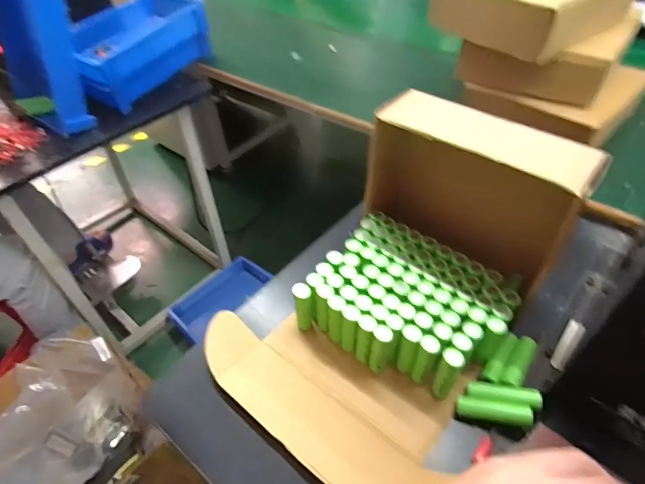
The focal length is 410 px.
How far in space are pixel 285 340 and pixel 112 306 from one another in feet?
3.604

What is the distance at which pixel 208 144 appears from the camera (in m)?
1.838

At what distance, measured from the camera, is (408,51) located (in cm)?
221.9

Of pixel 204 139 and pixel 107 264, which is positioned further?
pixel 204 139

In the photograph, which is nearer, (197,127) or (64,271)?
(64,271)

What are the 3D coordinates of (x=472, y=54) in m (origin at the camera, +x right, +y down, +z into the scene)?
(0.234, -0.293, 0.662)

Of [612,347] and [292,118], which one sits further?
[292,118]

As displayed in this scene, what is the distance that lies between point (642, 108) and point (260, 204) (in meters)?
1.571

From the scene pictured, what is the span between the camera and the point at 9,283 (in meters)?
0.923

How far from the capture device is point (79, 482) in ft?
2.840

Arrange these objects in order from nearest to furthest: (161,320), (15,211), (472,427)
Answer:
(472,427) → (15,211) → (161,320)

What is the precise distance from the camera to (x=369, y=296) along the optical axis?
0.440 metres

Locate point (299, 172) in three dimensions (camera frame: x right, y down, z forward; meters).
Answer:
(-0.123, -0.357, 2.136)

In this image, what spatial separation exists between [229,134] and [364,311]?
1.616 meters

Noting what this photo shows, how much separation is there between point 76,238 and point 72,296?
1.041 ft

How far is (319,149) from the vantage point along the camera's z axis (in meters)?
2.198

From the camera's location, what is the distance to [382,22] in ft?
6.877

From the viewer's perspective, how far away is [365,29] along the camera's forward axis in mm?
2112

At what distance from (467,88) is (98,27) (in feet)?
2.579

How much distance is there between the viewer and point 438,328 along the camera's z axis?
16.18 inches

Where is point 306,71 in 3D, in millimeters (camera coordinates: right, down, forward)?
(-91, -938, 2296)

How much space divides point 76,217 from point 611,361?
2.226 m

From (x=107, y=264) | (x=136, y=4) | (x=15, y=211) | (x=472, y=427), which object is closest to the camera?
(x=472, y=427)
